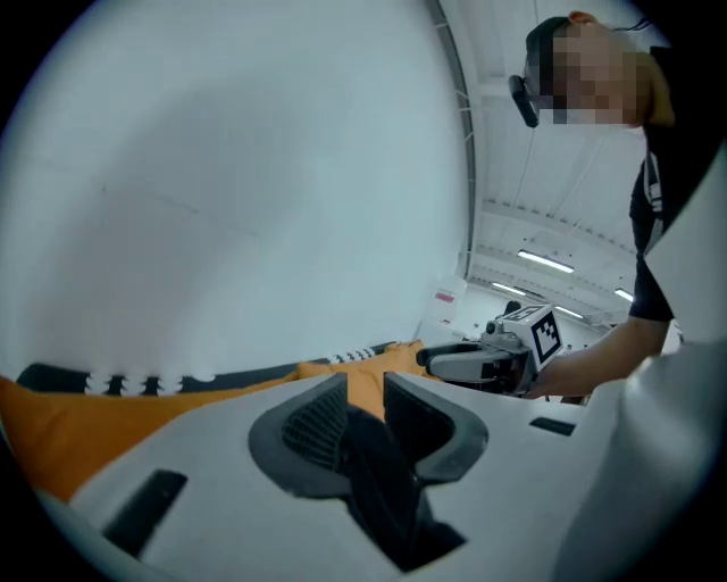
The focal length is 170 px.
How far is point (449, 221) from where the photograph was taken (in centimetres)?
139.8

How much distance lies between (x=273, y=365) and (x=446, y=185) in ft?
4.77

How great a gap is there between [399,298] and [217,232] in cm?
84.1

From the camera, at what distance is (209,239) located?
0.21 m

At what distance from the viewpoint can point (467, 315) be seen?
5.18 metres

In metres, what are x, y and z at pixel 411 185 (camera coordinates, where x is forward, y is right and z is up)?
(0.672, 0.209, 0.466)

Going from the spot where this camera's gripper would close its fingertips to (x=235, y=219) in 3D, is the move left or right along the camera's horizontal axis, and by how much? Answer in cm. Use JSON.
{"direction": "left", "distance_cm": 21.9}

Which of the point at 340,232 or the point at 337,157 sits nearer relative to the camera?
the point at 337,157

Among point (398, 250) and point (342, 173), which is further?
point (398, 250)

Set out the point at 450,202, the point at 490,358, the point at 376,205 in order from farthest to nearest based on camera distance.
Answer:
1. the point at 450,202
2. the point at 376,205
3. the point at 490,358

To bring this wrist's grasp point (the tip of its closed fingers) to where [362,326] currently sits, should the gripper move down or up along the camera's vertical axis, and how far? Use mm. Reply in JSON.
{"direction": "down", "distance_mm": 93}

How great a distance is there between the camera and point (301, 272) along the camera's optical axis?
0.38 m

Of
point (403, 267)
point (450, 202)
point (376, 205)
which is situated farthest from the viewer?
point (450, 202)

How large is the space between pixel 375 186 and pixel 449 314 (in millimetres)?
1248

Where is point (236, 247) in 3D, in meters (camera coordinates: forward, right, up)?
(0.249, -0.217, 0.076)

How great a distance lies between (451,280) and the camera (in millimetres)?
1417

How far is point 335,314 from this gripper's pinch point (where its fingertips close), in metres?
0.43

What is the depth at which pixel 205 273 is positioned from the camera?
0.711 ft

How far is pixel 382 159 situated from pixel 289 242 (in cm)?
40.4

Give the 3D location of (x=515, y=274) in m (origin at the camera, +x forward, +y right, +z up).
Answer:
(3.526, 3.826, 0.433)

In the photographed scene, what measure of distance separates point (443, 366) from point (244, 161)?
0.42m

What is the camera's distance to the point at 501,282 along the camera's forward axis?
4.07 meters

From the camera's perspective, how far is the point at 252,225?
26.0 centimetres

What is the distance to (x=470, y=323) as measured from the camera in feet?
16.75

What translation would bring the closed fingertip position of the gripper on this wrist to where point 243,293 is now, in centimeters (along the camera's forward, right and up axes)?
(17.4, -23.4, 4.9)

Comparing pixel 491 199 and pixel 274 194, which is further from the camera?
pixel 491 199

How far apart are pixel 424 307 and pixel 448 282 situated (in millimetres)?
308
